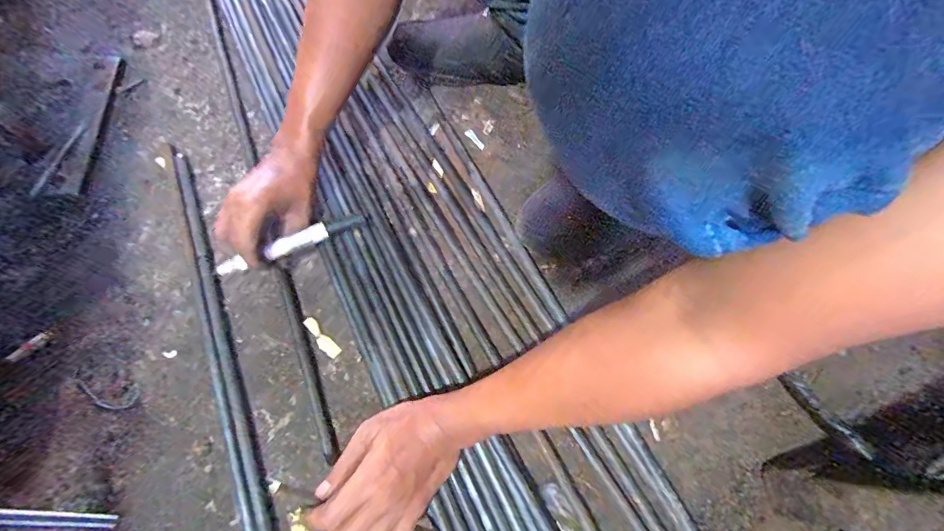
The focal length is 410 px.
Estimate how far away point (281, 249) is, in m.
0.436
